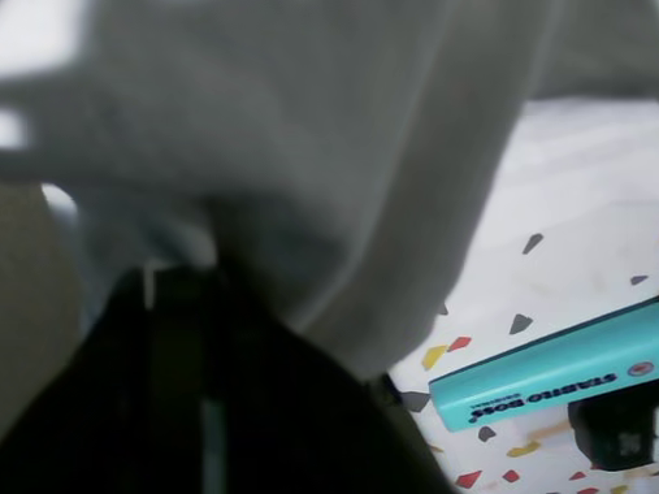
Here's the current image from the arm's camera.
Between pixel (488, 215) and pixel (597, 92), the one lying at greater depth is pixel (488, 215).
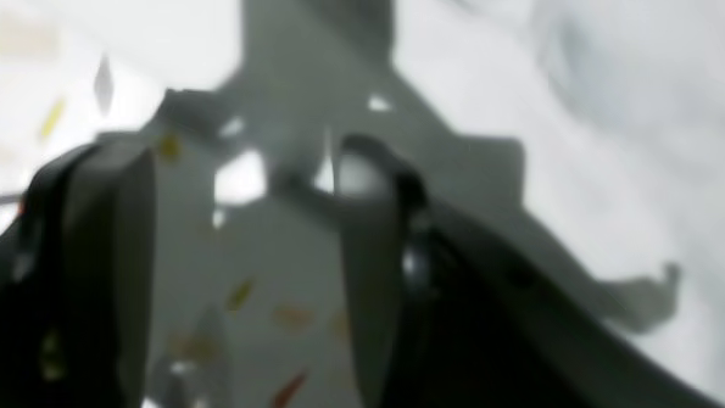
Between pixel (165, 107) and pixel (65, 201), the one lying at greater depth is pixel (165, 107).
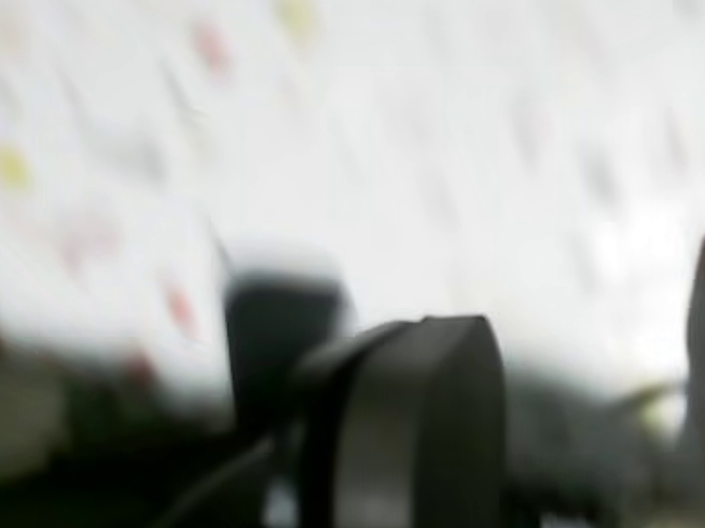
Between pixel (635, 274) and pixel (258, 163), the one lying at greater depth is pixel (258, 163).
